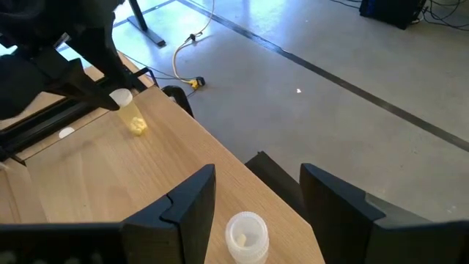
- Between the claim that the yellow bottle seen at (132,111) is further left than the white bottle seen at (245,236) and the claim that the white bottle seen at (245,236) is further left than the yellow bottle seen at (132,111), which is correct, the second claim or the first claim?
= the first claim
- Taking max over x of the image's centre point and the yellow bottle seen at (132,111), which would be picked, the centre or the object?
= the centre
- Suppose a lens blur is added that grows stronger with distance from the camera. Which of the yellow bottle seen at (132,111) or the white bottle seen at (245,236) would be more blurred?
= the yellow bottle
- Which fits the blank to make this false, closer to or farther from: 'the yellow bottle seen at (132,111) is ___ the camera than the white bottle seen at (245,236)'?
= closer to
